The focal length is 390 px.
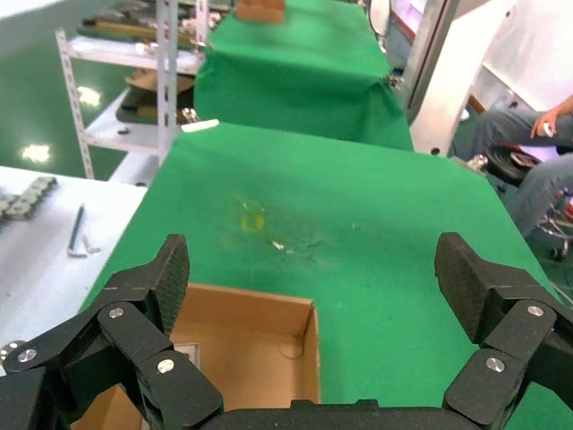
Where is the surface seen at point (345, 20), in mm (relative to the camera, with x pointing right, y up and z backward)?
(251, 834, -1672)

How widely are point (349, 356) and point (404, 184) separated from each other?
37.5cm

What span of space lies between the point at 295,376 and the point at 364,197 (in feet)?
1.136

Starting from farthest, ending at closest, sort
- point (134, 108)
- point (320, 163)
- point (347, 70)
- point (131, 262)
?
1. point (134, 108)
2. point (347, 70)
3. point (320, 163)
4. point (131, 262)

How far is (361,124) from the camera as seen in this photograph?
127.8 cm

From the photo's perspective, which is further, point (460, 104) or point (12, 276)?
point (460, 104)

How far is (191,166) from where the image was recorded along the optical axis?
0.642 meters

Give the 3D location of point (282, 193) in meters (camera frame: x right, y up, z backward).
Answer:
(-0.007, 0.035, -0.621)

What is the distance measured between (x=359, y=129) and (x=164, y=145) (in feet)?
2.402

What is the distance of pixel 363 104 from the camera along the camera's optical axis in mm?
1242

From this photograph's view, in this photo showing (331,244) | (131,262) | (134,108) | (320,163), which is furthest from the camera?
(134,108)

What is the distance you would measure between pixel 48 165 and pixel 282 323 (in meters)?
1.848

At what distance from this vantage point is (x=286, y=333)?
0.417 metres

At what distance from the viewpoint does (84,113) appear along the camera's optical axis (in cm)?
218.0

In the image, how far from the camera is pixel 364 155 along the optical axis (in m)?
0.760

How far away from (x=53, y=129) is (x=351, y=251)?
2084 millimetres

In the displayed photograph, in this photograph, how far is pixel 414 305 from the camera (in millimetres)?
482

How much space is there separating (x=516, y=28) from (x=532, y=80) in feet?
1.768

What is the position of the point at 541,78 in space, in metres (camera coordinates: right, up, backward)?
(1.662, 0.892, -2.543)

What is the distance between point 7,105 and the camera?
2.170 metres

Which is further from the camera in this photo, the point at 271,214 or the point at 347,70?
the point at 347,70

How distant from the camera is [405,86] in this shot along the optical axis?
1.836 m

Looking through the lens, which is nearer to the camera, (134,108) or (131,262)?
(131,262)
